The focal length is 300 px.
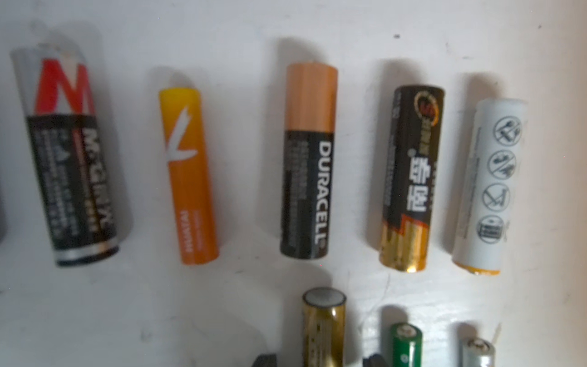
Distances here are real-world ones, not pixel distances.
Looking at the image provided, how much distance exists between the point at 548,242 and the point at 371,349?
7.2 centimetres

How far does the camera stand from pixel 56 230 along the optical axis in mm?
76

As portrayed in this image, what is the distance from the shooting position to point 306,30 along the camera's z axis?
0.286 ft

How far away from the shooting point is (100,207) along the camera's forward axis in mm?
80

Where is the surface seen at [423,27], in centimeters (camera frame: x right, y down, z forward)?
(3.9, -4.3, 8.9)

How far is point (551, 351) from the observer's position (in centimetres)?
10.3

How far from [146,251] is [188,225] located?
19 mm

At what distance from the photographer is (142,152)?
88mm

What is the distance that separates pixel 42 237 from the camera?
8.8cm

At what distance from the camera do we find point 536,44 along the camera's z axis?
92 mm

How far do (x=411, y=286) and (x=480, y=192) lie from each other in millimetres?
36

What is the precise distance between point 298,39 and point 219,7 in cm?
2.2

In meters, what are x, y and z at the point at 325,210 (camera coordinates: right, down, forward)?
(0.009, 0.007, 0.081)

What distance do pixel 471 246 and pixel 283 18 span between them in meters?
0.08

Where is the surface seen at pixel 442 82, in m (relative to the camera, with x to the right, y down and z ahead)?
(0.046, -0.029, 0.091)

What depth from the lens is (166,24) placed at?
0.09m

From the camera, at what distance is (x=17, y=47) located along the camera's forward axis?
84mm

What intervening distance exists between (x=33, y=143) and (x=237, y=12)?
0.187 feet
